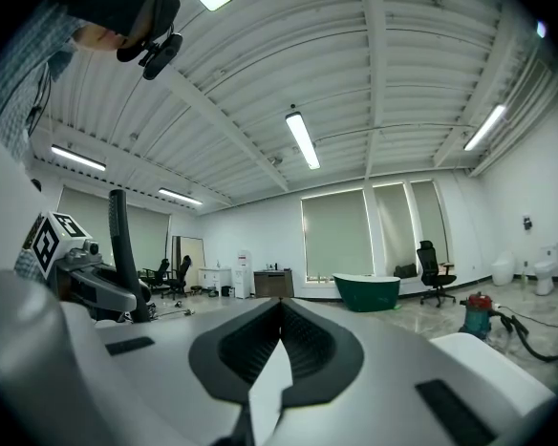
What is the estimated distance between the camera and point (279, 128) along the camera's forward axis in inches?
78.60

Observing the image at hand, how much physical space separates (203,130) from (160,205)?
377.8cm

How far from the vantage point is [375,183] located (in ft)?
10.31

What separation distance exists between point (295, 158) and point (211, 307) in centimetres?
374.8

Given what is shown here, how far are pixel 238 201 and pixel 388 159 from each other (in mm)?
4199

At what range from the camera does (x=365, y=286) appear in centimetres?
219.5

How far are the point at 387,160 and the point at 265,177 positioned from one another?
2.92m

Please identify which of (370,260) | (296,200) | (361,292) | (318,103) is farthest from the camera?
(296,200)

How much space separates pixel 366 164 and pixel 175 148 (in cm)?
386.9

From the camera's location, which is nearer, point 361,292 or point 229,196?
point 361,292

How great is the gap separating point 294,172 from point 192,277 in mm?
4626

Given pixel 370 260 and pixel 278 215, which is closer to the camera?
pixel 370 260

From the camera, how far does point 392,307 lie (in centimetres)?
199.2

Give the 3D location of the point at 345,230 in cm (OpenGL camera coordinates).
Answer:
(163.6, -18.7, -333.8)

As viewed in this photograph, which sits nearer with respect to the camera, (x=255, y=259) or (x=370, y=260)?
(x=370, y=260)

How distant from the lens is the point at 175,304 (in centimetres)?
269.0

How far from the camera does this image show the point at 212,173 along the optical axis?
119.67 inches

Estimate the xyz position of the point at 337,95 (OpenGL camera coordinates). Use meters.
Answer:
(0.761, 1.657, -1.422)

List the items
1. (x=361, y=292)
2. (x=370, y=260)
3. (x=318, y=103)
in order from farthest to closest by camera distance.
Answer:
1. (x=370, y=260)
2. (x=361, y=292)
3. (x=318, y=103)

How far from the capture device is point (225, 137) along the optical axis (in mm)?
2065

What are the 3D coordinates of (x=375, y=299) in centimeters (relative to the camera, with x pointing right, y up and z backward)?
(174.5, -137.7, -210.6)

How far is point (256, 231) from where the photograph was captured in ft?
13.77

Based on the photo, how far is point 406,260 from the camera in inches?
100.10
